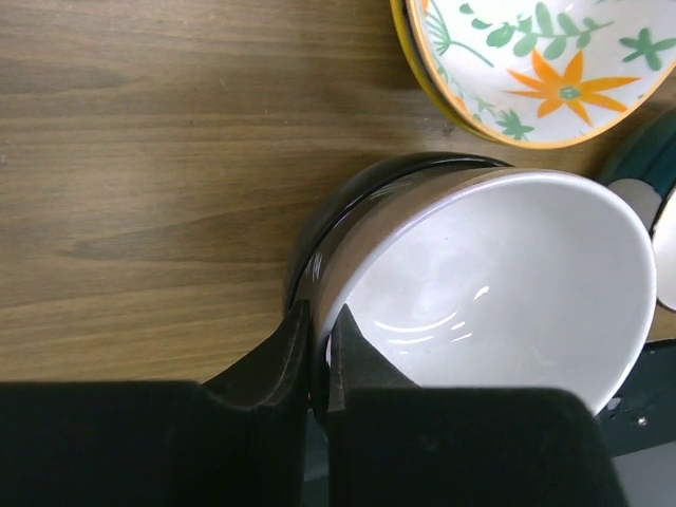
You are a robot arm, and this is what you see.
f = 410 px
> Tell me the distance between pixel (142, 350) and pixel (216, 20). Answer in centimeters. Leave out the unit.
16
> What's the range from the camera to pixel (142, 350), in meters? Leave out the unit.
0.21
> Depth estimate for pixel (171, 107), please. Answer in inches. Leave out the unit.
7
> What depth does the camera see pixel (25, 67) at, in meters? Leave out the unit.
0.15
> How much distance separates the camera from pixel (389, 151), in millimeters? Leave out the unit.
204
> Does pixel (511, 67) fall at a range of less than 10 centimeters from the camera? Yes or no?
no
